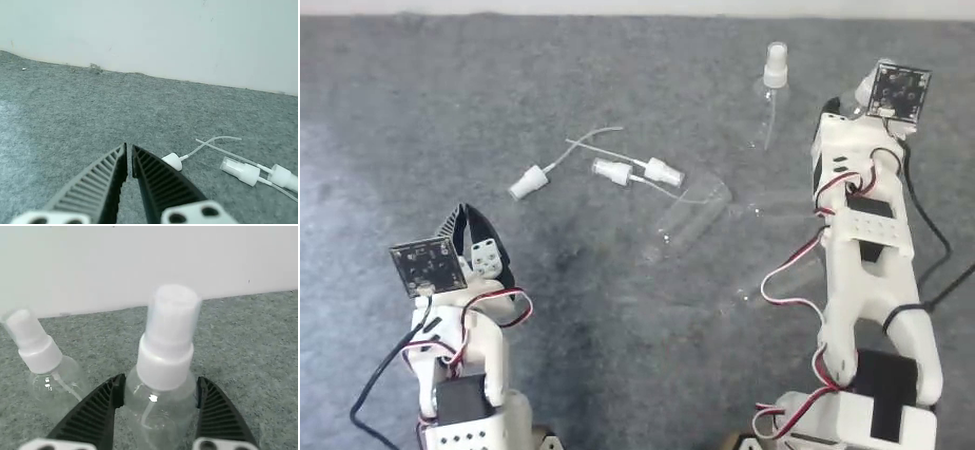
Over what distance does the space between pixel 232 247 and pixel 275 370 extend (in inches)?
7.72

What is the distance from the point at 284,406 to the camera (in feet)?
0.849

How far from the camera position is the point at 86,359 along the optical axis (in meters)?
0.322

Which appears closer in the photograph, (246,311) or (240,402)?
(240,402)

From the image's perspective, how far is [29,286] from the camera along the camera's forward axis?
0.353m

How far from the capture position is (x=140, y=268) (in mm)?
356

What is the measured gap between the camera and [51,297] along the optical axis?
0.377 metres

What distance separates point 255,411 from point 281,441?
40mm

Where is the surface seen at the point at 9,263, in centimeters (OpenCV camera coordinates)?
(-21.0, -11.3, 32.3)

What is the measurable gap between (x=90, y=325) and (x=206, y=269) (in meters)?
0.223

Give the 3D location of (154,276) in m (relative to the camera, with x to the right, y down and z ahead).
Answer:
(0.013, -0.106, 0.370)

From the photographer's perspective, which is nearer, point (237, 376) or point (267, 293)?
point (237, 376)

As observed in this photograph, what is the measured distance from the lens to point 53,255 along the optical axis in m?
0.325

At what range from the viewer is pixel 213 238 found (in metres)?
0.320

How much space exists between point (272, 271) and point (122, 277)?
26.7 cm

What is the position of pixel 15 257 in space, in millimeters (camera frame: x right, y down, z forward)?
(-197, -121, 318)

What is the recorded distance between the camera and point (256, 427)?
0.795 feet

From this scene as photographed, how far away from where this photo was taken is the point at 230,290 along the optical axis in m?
0.397

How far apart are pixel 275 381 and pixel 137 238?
28.1 cm

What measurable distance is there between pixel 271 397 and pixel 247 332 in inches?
4.21
